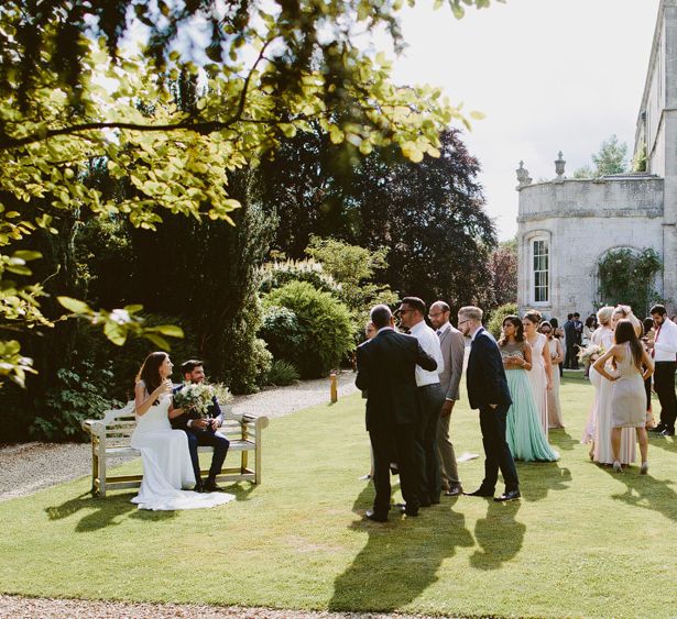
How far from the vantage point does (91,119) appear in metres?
4.69

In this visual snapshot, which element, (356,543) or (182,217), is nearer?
(356,543)

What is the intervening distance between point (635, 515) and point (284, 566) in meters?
3.36

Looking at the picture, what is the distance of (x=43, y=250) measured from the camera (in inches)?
480

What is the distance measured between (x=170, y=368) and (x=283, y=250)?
28040 millimetres

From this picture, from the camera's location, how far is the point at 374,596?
16.8 ft

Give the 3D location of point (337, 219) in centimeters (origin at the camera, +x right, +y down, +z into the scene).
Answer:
(0, -35, 305)

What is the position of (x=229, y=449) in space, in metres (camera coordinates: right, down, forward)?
(-1.25, 1.60, 8.95)

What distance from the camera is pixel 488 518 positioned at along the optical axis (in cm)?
705

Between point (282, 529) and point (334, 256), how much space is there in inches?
867

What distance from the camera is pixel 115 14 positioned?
302 centimetres

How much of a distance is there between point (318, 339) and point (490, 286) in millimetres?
19965

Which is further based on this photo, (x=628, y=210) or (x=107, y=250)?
(x=628, y=210)

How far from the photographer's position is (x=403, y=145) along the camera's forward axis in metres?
3.70

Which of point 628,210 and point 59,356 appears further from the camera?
point 628,210

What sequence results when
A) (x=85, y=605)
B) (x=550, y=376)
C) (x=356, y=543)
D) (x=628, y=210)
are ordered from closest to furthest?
(x=85, y=605), (x=356, y=543), (x=550, y=376), (x=628, y=210)

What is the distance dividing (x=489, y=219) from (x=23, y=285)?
37.7 meters

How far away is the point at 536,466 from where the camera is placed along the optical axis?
9570mm

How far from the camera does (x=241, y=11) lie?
3.17 m

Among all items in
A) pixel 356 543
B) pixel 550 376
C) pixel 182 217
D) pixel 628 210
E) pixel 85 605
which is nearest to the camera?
pixel 85 605

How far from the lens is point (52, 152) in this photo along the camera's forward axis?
14.2ft

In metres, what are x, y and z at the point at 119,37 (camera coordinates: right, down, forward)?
(-0.87, -1.08, 3.11)

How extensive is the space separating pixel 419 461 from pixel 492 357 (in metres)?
1.27
